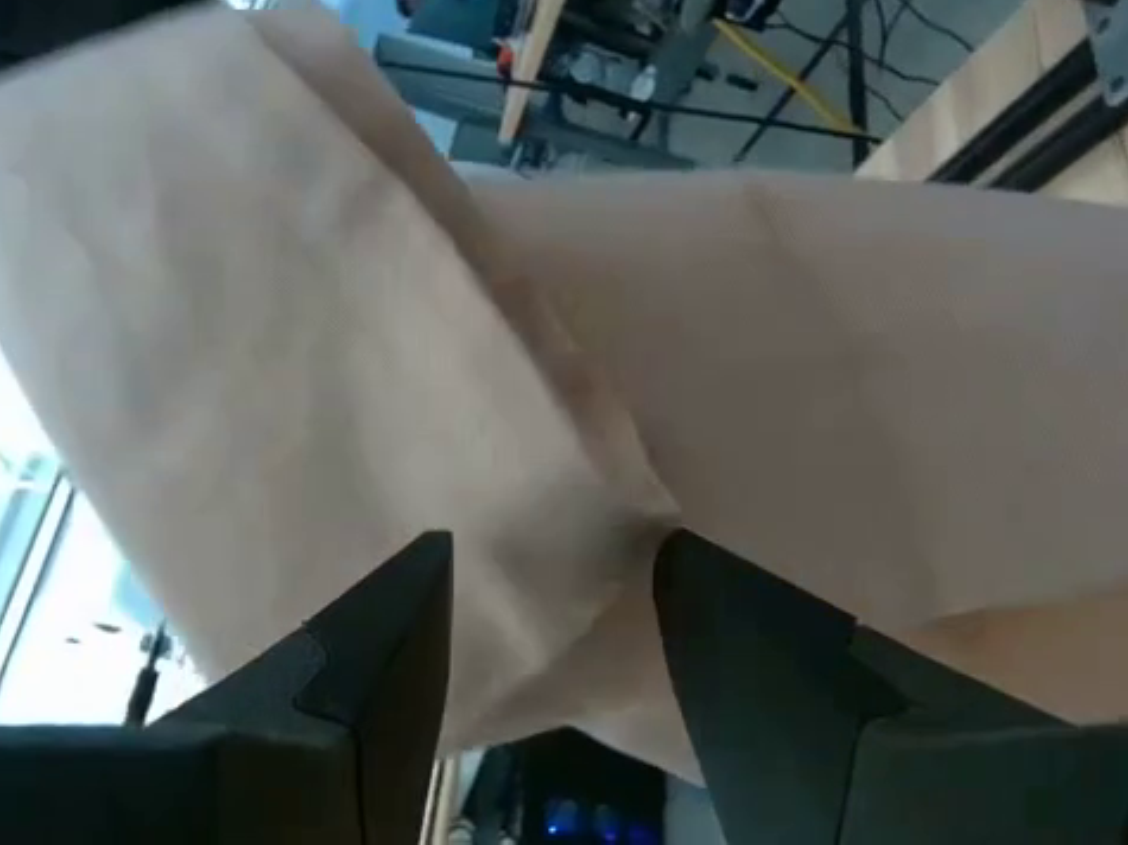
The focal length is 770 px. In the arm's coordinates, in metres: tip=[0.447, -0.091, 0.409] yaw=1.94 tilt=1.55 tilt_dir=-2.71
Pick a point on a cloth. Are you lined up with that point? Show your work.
Cloth: at (549, 549)
Spot straight below the gripper: (568, 558)
Gap right in the image ~ 0.000 m
Gap up in the image ~ 0.001 m
Image right, in the arm's axes = (cos(yaw), sin(yaw)) = (cos(1.94), sin(1.94)) = (-0.361, 0.933)
Image up, in the arm's axes = (-sin(yaw), cos(yaw)) = (-0.933, -0.361)
Move = gap right * image right + gap up * image up = 0.000 * (-0.361, 0.933) + 0.001 * (-0.933, -0.361) = (-0.001, 0.000) m
Goal = tip + move = (0.447, -0.091) + (-0.001, 0.000) = (0.446, -0.091) m
Length of the move = sqrt((-0.001)**2 + 0.000**2) = 0.001 m
Lined up (within 0.02 m)? 0.001 < 0.02, so yes
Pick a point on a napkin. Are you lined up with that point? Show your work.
Napkin: at (207, 347)
Spot straight below the gripper: (568, 558)
Gap right in the image ~ 0.007 m, after correcting for the viewing angle (in raw pixels, the point is left of the landing spot)
Gap up in the image ~ 0.023 m
Image right, in the arm's axes = (cos(yaw), sin(yaw)) = (cos(1.94), sin(1.94)) = (-0.361, 0.933)
Image up, in the arm's axes = (-sin(yaw), cos(yaw)) = (-0.933, -0.361)
Move = gap right * image right + gap up * image up = 0.007 * (-0.361, 0.933) + 0.023 * (-0.933, -0.361) = (-0.024, -0.002) m
Goal = tip + move = (0.447, -0.091) + (-0.024, -0.002) = (0.423, -0.093) m
Length of the move = sqrt((-0.024)**2 + (-0.002)**2) = 0.024 m
Lined up (within 0.02 m)? 0.024 >= 0.02, so no
